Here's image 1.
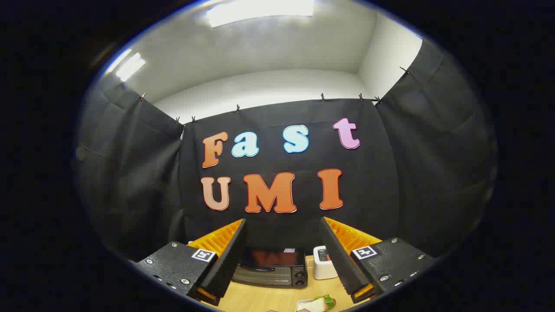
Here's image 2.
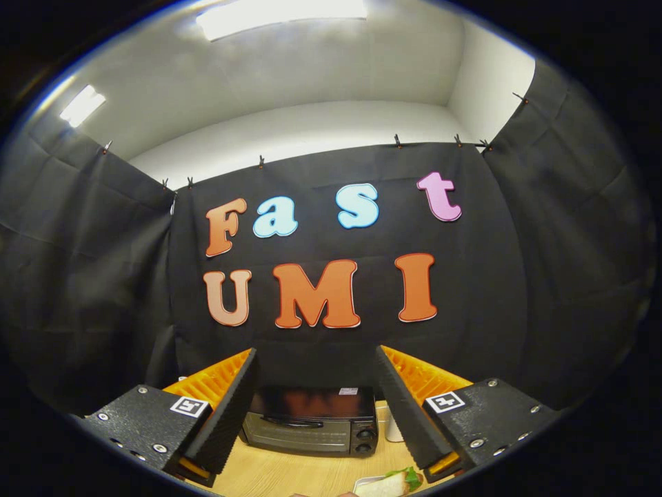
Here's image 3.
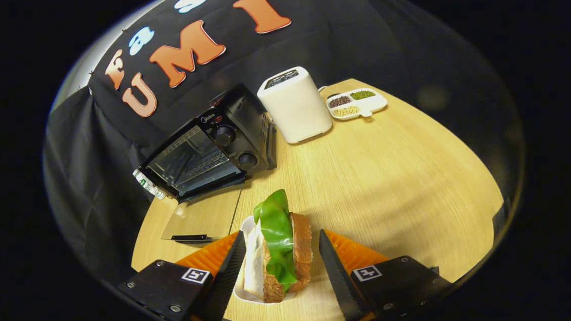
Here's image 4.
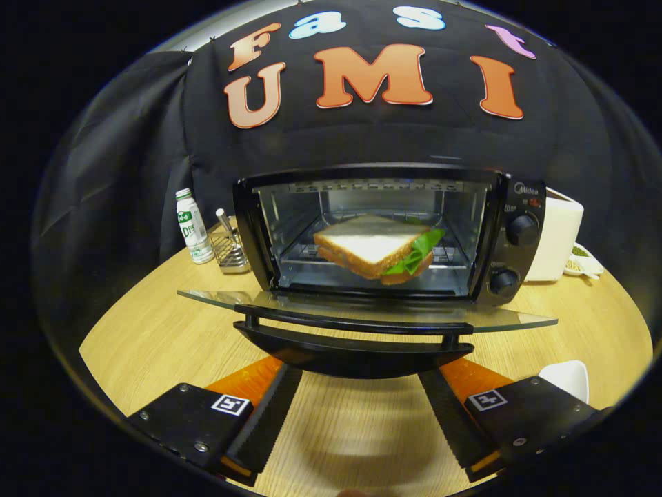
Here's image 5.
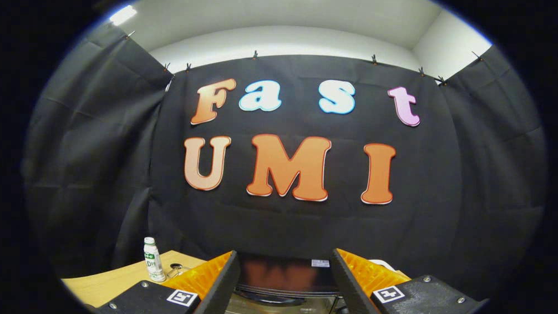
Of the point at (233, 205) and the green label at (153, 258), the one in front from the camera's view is the green label at (153, 258).
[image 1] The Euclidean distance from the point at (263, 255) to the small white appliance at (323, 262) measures 36.2 centimetres.
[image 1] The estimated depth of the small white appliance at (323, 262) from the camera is 39.9 centimetres.
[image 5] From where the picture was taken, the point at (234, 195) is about 72.8 centimetres away.
